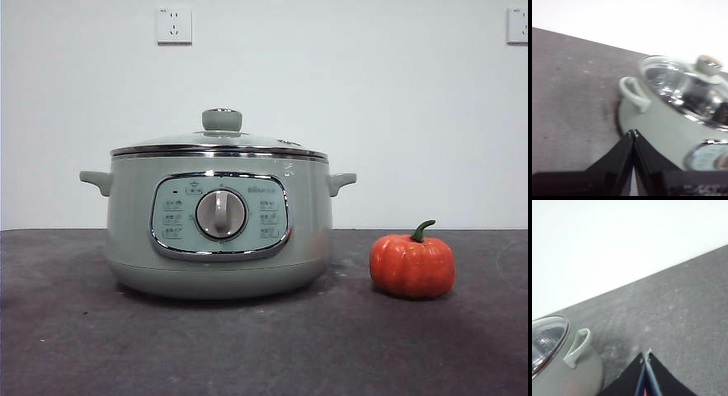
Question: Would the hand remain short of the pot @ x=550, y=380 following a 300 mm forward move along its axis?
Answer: no

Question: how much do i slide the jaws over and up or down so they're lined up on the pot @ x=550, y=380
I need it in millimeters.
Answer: 135 left, 127 down

